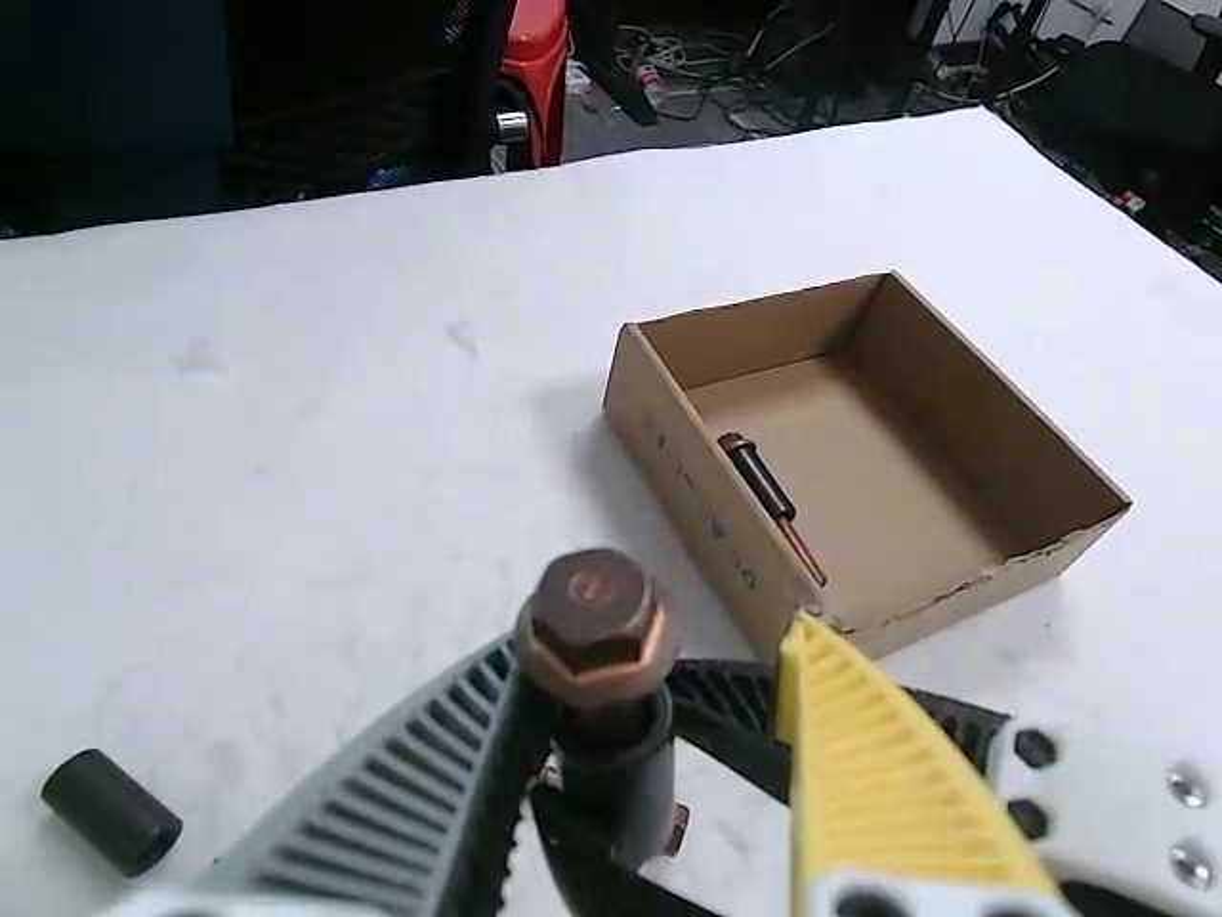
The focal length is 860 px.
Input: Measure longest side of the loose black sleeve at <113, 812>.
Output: 1.5 inches or so.
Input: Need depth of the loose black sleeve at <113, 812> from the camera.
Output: Depth: 9.2 inches.
